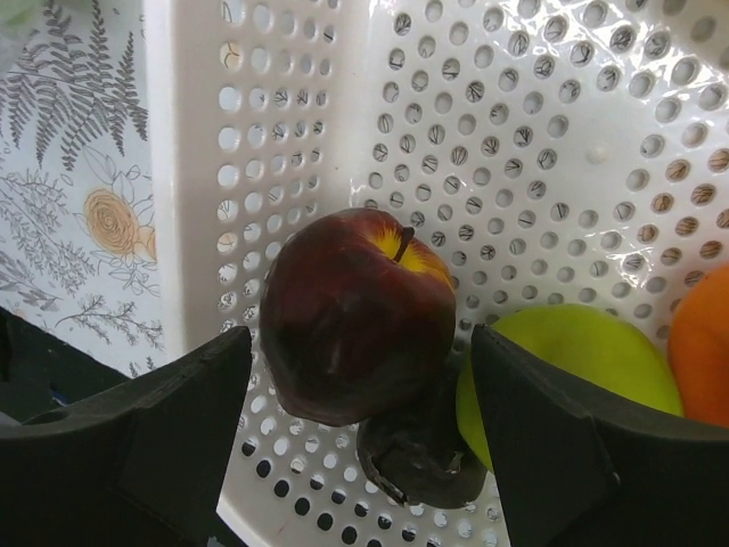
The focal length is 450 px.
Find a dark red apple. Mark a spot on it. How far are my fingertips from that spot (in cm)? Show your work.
Where the fingertips would meet: pixel (360, 336), depth ~ 14.9 cm
Dark red apple: pixel (358, 302), depth ~ 13.8 cm
Forward = object depth - fingertip depth = 13.8 - 14.9 = -1.1 cm
Right of the fingertips ~ -0.1 cm
Down from the fingertips ~ -1.2 cm
Distance = sqrt(forward**2 + right**2 + down**2) = sqrt((-1.1)**2 + (-0.1)**2 + (-1.2)**2) = 1.6 cm
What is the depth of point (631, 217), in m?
0.163
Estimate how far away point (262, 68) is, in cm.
13.8
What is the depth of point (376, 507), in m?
0.201
